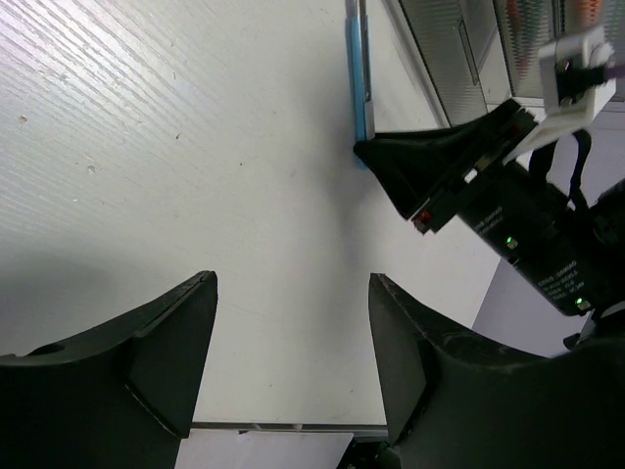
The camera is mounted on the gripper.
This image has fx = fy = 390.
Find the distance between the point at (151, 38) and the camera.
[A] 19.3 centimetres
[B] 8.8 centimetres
A
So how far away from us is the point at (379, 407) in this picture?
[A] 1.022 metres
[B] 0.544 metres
B
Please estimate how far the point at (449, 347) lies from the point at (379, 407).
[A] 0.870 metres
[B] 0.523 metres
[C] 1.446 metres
B
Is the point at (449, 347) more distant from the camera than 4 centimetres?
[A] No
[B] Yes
B
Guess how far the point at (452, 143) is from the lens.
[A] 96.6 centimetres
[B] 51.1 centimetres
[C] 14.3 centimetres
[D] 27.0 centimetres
D
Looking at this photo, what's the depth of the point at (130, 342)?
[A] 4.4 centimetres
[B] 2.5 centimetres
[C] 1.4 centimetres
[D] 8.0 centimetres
D
